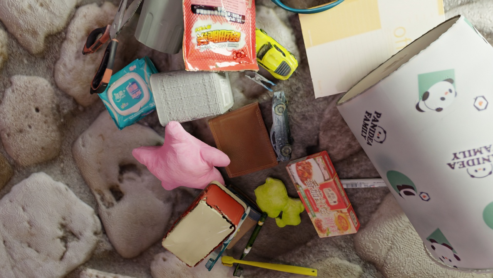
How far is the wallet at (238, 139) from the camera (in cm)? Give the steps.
Edges: (232, 110), (253, 172)
Real size: about 12.0 cm
Size in the image = sqrt((253 - 232)^2 + (172 - 110)^2) = 65 px
Focal length: about 350 px
Depth = focal length * real size / size in the image = 350 * 12.0 / 65 = 64.6 cm
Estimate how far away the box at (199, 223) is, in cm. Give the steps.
Edges: (234, 194), (178, 258)
Real size: about 15.7 cm
Size in the image = sqrt((234 - 178)^2 + (258 - 194)^2) = 85 px
Depth = focal length * real size / size in the image = 350 * 15.7 / 85 = 64.6 cm
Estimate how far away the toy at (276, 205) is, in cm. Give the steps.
Edges: (260, 185), (299, 223)
Real size: about 10.2 cm
Size in the image = sqrt((299 - 260)^2 + (223 - 185)^2) = 54 px
Depth = focal length * real size / size in the image = 350 * 10.2 / 54 = 66.1 cm
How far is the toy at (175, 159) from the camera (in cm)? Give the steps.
Edges: (166, 124), (224, 184)
Real size: about 15.6 cm
Size in the image = sqrt((224 - 166)^2 + (184 - 124)^2) = 83 px
Depth = focal length * real size / size in the image = 350 * 15.6 / 83 = 65.8 cm
